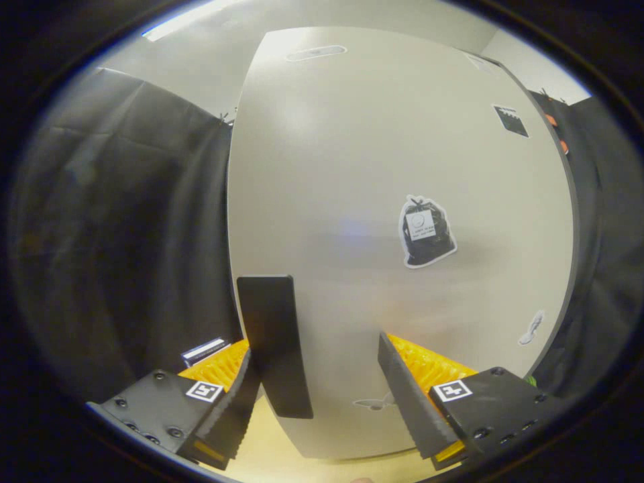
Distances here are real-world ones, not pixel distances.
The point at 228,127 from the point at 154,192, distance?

Around 54.7 centimeters.

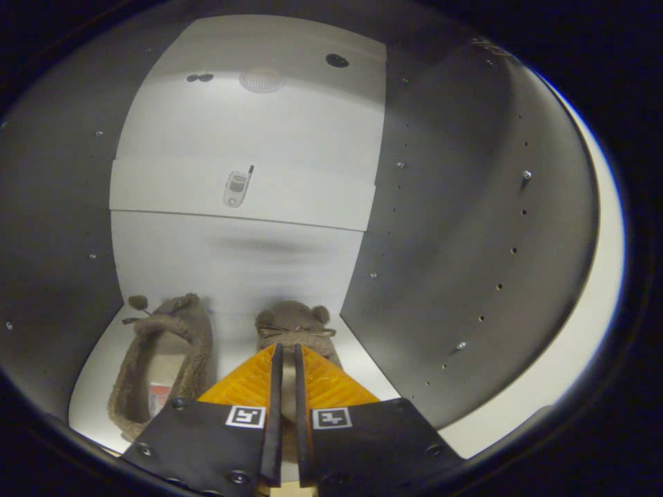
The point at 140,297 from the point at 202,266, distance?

Around 10.0 centimeters.

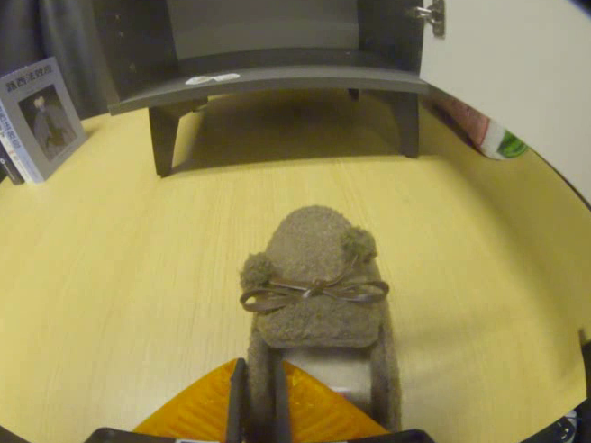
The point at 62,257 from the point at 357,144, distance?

Around 41.5 centimeters.

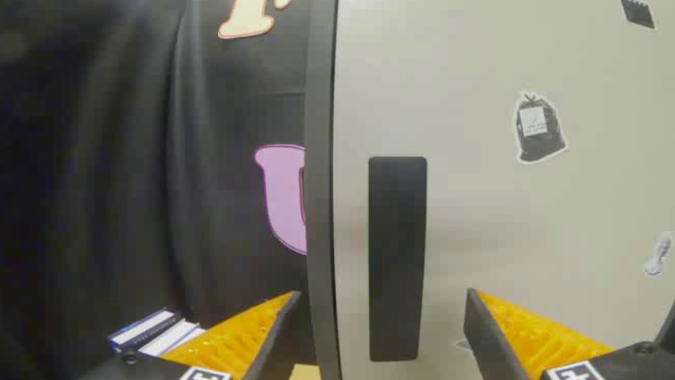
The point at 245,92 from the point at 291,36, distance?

Around 19.3 centimeters.

